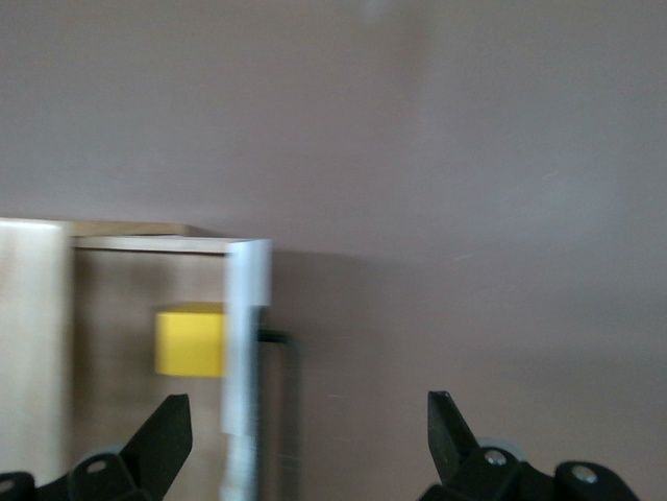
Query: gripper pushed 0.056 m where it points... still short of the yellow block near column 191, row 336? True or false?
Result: True.
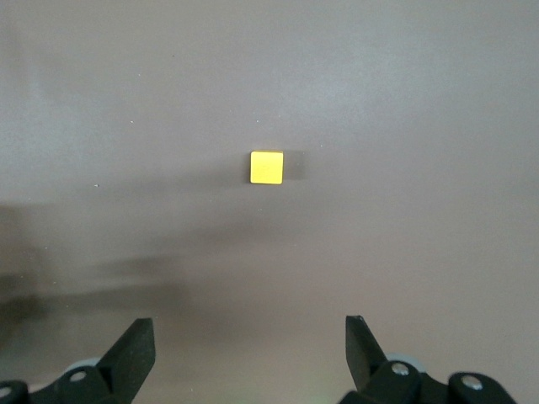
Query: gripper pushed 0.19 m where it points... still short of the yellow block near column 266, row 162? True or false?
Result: True.
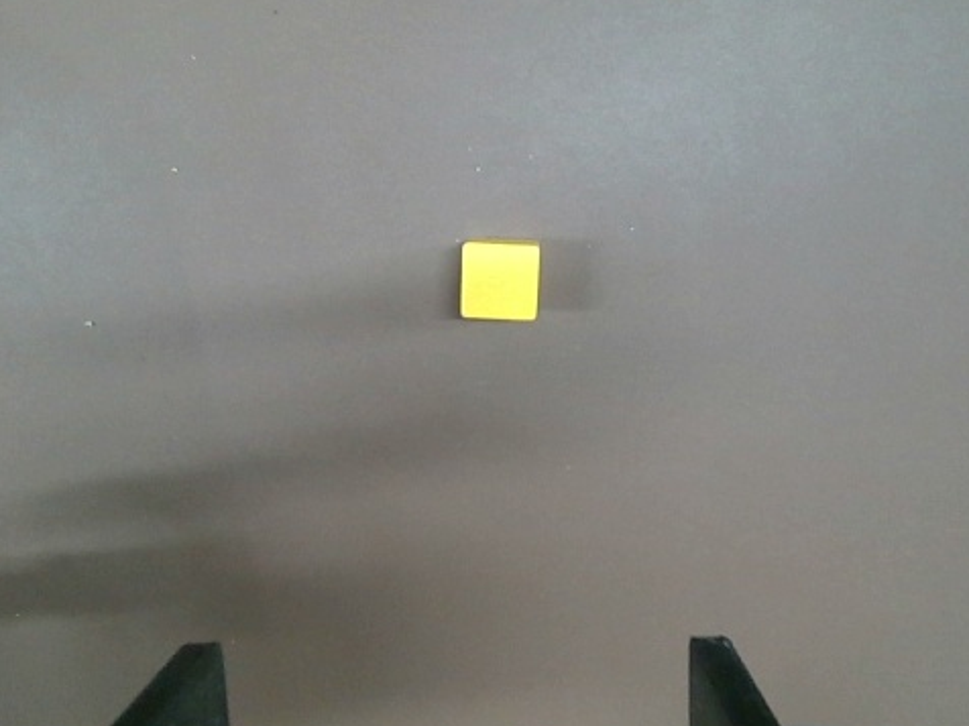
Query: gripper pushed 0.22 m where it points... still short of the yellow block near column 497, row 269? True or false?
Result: True.
